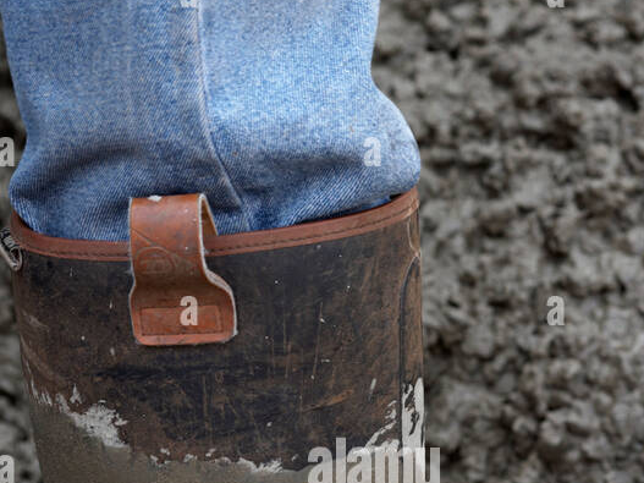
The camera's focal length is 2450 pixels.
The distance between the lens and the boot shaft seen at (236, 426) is 0.993 m.
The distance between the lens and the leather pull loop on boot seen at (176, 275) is 0.954 m.
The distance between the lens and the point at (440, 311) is 1.360 m.
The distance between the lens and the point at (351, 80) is 0.961 m.
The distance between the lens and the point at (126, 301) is 0.975 m.
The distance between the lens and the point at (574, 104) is 1.369 m.
